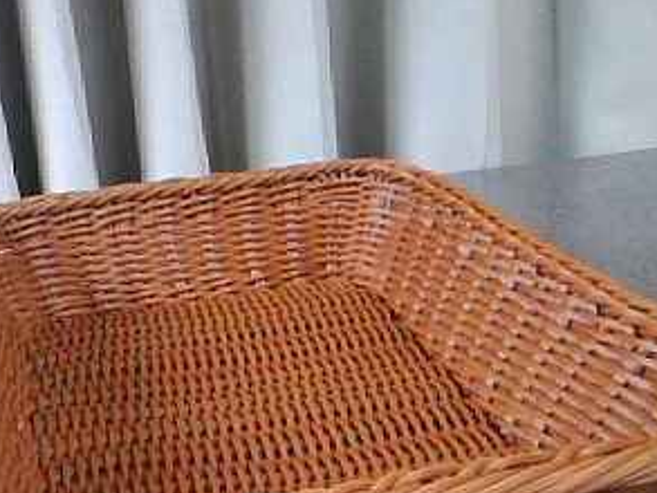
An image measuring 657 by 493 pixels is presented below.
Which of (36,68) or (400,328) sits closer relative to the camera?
(400,328)

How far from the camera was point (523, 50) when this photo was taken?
796 millimetres

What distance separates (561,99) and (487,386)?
441 mm

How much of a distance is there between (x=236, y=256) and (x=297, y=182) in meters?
0.05

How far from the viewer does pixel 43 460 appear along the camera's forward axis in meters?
0.39

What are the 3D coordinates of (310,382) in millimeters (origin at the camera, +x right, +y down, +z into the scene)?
(-7, 55, 443)

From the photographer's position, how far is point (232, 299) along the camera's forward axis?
1.764 feet

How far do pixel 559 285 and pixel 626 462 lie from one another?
0.14 m

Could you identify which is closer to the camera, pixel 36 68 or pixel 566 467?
pixel 566 467

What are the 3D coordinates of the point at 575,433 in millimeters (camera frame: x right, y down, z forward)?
(80, 61, 362)

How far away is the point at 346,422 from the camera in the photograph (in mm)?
406

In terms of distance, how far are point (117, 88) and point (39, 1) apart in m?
0.08

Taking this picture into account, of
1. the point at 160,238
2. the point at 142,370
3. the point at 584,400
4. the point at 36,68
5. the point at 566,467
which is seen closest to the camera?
the point at 566,467

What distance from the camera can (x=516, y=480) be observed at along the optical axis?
0.836 feet

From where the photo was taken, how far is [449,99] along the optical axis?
2.581ft

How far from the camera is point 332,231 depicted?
1.845 ft

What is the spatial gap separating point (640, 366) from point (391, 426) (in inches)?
3.81

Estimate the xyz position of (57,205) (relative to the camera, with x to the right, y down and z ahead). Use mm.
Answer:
(-132, -20, 530)

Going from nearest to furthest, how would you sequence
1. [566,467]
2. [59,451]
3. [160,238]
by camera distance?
[566,467], [59,451], [160,238]

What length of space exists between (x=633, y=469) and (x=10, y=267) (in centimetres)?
34.3

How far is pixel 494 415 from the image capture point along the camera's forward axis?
403mm

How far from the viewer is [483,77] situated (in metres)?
0.79

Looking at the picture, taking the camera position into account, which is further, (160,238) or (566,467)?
(160,238)
